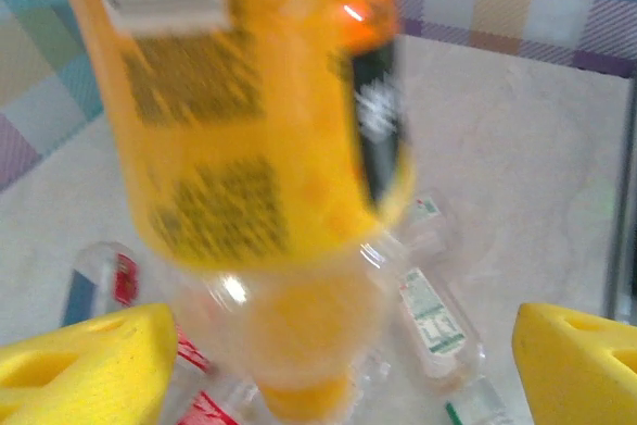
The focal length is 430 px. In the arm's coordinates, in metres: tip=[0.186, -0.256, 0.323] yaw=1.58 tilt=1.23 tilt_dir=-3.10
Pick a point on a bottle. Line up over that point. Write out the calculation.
Bottle: pixel (254, 110)
Spot straight below the gripper: (344, 327)
Offset right in the image: about -0.010 m
Offset up in the image: about 0.011 m
Image right, in the arm's axes = (cos(yaw), sin(yaw)) = (cos(1.58), sin(1.58)) = (-0.009, 1.000)
Image up, in the arm's axes = (-sin(yaw), cos(yaw)) = (-1.000, -0.009)
Move = offset right * image right + offset up * image up = -0.010 * (-0.009, 1.000) + 0.011 * (-1.000, -0.009) = (-0.011, -0.010) m
Goal = tip + move = (0.186, -0.256) + (-0.011, -0.010) = (0.175, -0.266) m
Distance to move = sqrt((-0.011)^2 + (-0.010)^2) = 0.015 m
Lined up to begin with (within 0.02 m)? 0.015 < 0.02, so yes
